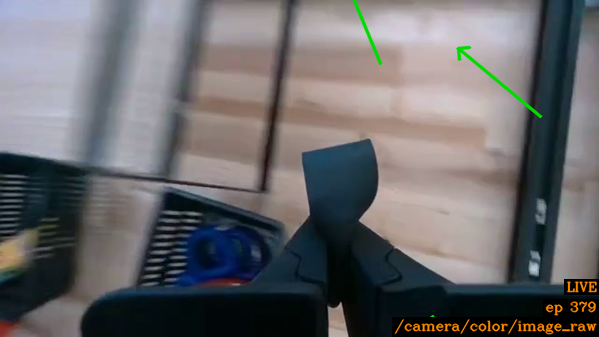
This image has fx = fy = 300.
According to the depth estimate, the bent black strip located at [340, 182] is 7.9 cm from the camera.
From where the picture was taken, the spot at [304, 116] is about 28.1 cm away.
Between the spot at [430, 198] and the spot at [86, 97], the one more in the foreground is the spot at [430, 198].
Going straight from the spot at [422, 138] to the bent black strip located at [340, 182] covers 19.7 cm.
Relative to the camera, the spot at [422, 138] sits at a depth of 25.3 cm.
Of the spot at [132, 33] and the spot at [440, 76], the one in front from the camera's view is the spot at [440, 76].
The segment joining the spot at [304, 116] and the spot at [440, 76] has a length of 12.1 cm.
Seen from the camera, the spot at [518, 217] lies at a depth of 22.5 cm.
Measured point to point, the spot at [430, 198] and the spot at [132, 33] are 36.3 cm apart.
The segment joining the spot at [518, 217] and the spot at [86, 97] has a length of 44.9 cm.
